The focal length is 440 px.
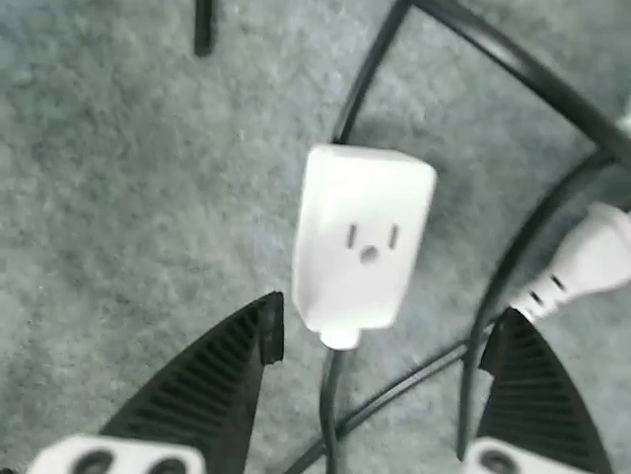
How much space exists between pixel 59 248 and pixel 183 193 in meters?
0.046

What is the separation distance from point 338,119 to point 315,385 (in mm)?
94

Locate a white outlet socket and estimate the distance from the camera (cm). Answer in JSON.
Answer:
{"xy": [362, 246], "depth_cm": 11.6}

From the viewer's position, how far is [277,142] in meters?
0.129

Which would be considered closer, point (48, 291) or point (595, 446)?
point (595, 446)

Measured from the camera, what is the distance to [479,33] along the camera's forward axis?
0.333 feet

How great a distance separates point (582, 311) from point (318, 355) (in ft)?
0.290

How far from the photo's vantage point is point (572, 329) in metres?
0.148

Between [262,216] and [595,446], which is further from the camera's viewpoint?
[262,216]

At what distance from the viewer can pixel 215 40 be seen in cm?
11.9

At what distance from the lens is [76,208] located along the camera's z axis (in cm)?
13.8

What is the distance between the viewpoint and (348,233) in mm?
114

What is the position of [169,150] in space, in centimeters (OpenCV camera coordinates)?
(-4.6, -2.5, 13.0)

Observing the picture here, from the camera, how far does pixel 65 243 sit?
0.467 feet

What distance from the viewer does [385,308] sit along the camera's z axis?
12.4 cm

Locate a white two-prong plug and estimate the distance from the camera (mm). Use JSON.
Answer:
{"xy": [592, 255], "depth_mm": 126}

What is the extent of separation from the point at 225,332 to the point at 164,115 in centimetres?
6.5

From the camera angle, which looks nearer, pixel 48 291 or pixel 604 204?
pixel 604 204

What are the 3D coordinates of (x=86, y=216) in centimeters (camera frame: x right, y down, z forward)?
(-7.4, -0.6, 13.9)
